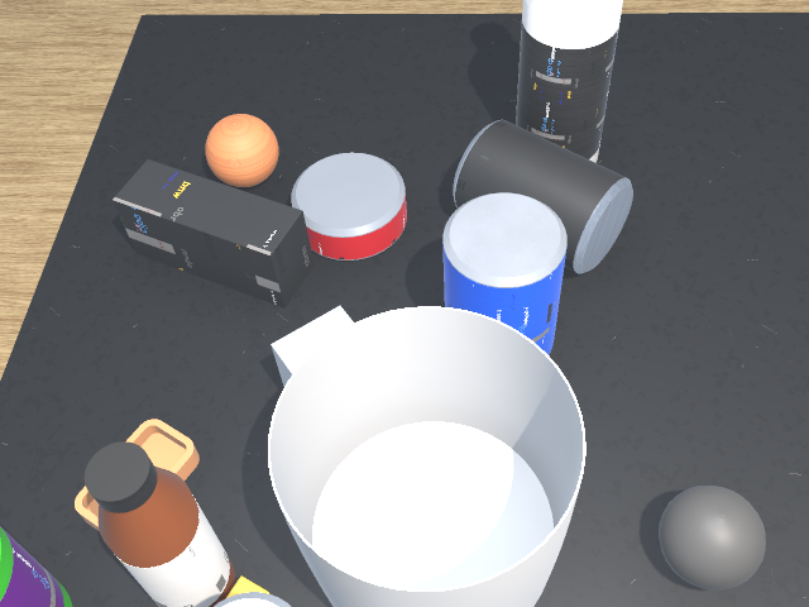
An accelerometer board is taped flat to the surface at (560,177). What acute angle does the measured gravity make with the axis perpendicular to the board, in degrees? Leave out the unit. 12
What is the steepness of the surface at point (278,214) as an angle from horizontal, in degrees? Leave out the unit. 0
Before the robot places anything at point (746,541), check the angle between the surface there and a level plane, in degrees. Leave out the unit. 36
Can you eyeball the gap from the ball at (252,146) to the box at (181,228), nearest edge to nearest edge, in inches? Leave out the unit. 1.2
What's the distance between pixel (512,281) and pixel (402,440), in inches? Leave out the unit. 5.1
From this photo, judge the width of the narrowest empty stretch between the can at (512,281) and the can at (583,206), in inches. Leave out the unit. 0.9
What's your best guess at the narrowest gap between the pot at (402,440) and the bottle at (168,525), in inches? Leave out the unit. 1.7
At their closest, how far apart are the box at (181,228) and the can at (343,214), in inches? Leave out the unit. 0.3
